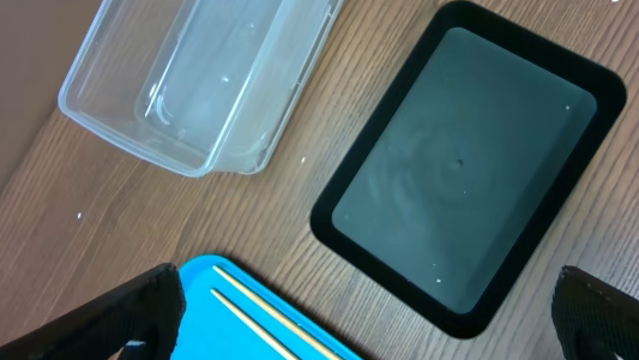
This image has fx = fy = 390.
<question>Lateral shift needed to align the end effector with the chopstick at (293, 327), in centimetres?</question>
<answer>Just about 7.5 centimetres left.</answer>
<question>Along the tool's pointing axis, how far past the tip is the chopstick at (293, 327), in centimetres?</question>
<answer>About 20.8 centimetres, forward only.</answer>
